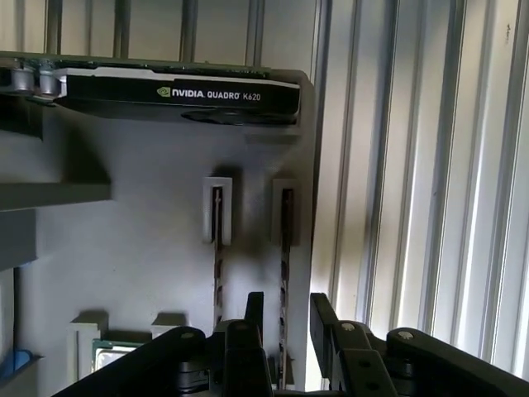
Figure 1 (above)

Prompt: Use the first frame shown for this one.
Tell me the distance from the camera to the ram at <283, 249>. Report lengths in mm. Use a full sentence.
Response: The ram at <283, 249> lies at roughly 183 millimeters from the camera.

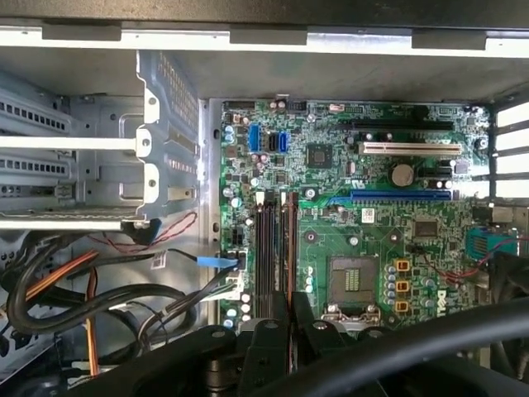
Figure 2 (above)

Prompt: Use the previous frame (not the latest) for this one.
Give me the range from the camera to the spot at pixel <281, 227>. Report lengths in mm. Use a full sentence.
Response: From where the picture was taken, the spot at pixel <281, 227> is about 180 millimeters away.

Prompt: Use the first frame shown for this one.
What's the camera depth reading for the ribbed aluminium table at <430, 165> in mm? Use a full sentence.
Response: The range from the camera to the ribbed aluminium table at <430, 165> is 195 millimeters.

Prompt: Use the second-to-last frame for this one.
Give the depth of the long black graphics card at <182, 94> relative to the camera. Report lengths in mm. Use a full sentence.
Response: From the lens, the long black graphics card at <182, 94> is about 114 millimeters away.

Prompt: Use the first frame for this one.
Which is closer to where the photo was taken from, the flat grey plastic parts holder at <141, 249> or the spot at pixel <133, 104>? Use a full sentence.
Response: Looking at the flat grey plastic parts holder at <141, 249> and the spot at pixel <133, 104>, what sits nearer the lens is the spot at pixel <133, 104>.

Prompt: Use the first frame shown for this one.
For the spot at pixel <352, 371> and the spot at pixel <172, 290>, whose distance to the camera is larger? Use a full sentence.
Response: Between the spot at pixel <352, 371> and the spot at pixel <172, 290>, the one lying at greater depth is the spot at pixel <172, 290>.

